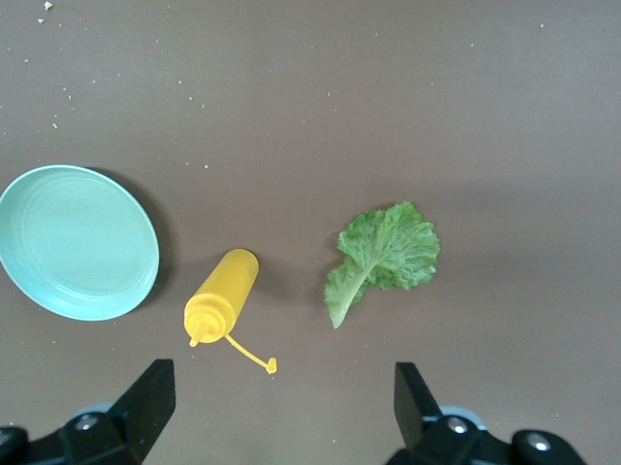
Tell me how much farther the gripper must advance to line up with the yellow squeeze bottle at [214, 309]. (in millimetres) 165 mm
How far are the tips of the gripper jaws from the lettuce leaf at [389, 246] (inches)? 12.0 in
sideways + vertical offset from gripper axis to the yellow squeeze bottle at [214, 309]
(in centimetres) 7.4 cm to the left, then 2.6 cm down
